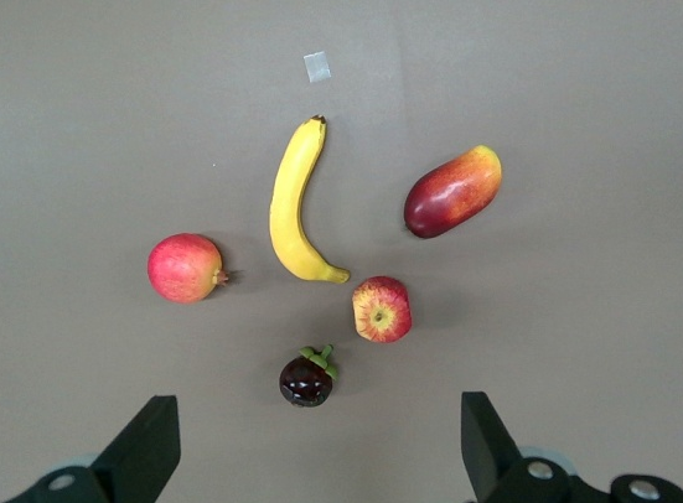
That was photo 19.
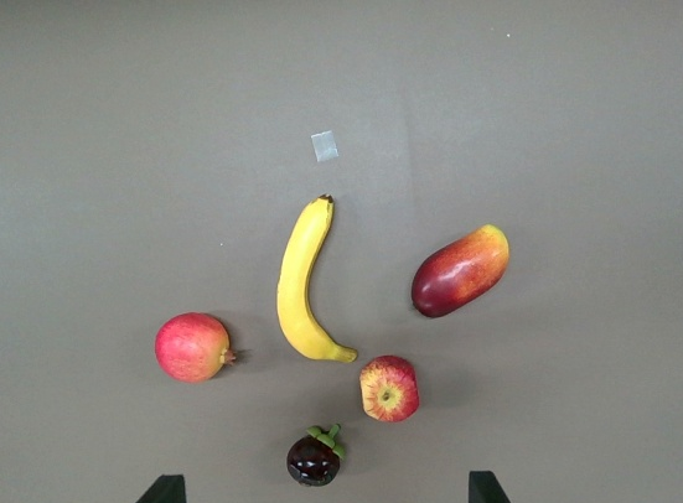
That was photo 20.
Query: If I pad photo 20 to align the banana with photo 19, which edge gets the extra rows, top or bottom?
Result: bottom
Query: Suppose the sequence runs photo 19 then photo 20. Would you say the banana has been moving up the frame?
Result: no
